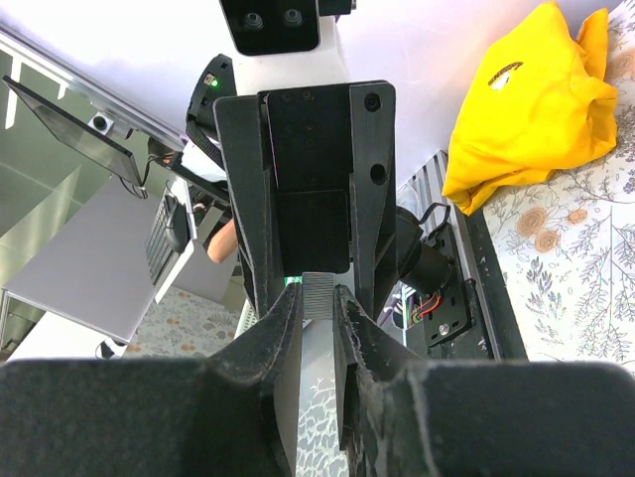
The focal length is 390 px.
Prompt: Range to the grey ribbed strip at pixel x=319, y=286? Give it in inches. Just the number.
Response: 5.8

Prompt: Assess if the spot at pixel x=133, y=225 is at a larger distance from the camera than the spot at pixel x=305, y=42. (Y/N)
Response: Y.

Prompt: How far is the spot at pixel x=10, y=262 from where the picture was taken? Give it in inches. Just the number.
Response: 104.2

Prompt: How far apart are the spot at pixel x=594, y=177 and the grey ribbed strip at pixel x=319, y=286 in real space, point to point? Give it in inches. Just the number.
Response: 16.2

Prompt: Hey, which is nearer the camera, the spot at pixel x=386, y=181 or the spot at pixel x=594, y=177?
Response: spot at pixel x=386, y=181

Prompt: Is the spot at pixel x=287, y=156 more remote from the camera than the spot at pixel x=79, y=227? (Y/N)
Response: N.

